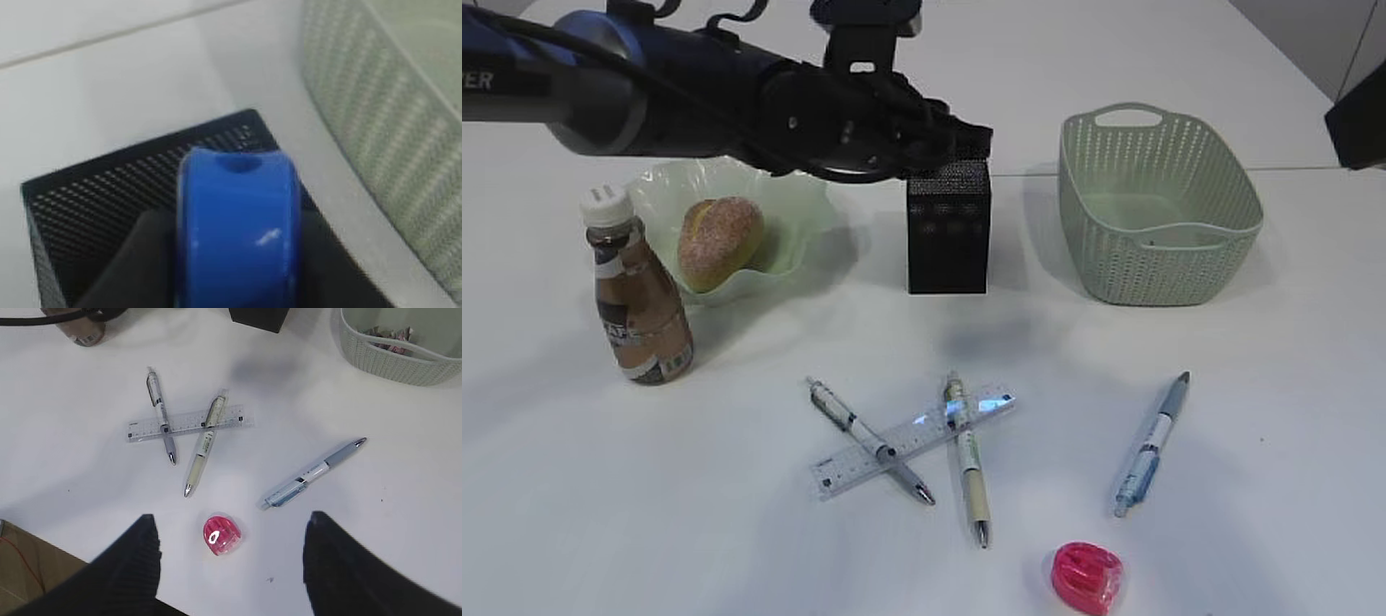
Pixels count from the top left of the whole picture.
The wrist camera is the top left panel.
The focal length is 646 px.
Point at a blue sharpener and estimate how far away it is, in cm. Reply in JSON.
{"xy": [236, 296], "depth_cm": 9.6}
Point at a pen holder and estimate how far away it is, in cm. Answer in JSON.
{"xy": [108, 205], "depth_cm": 19.7}
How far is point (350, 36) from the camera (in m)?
0.278
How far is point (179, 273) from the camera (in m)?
0.100
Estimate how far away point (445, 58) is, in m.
0.384
